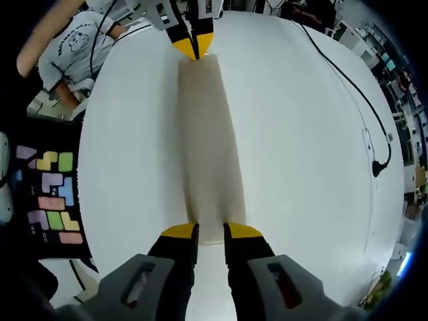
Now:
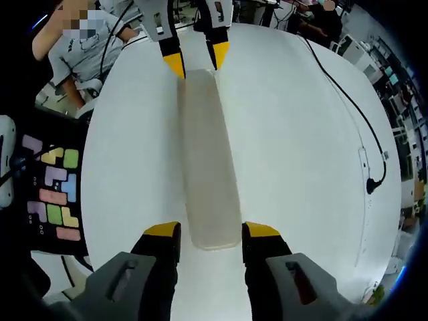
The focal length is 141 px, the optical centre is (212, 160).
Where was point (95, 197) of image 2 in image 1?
[95, 199]
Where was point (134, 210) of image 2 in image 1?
[135, 209]
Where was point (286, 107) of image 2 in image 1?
[287, 92]
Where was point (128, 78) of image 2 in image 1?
[120, 73]
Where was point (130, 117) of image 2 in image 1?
[124, 112]
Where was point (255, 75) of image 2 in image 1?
[253, 61]
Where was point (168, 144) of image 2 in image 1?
[166, 137]
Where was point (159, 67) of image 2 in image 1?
[154, 60]
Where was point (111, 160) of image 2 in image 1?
[108, 159]
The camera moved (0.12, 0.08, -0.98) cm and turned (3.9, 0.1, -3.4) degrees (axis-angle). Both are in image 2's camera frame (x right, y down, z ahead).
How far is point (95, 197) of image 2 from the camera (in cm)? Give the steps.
Same point in image 1: (95, 199)
Lens distortion: too large to triangulate
Depth by eye ~ 16.1 cm
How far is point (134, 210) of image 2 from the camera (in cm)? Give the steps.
Same point in image 1: (135, 209)
Lens distortion: too large to triangulate
Depth by eye ~ 16.0 cm
